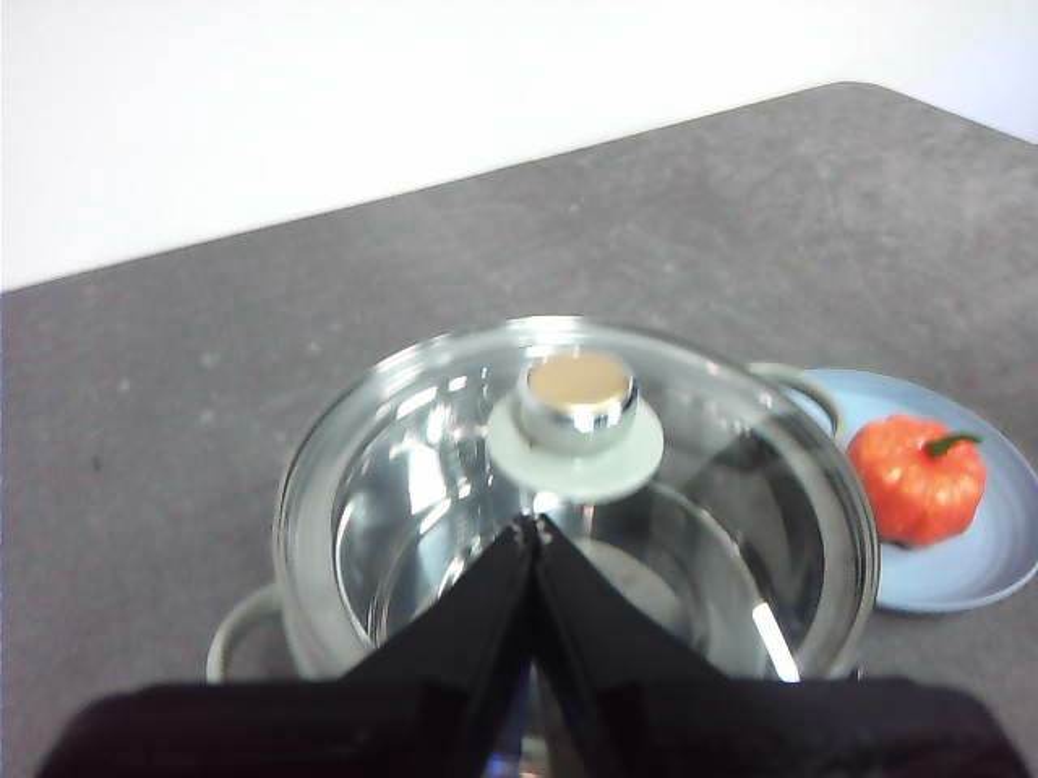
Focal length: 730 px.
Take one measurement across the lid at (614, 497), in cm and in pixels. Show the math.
Real size ≈ 24.5 cm
Edge pixels: (283, 495), (863, 499)
Apparent size = sqrt((863 - 283)^2 + (499 - 495)^2) = 580 px
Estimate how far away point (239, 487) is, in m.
0.500
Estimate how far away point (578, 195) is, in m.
0.819
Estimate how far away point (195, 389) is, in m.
0.577
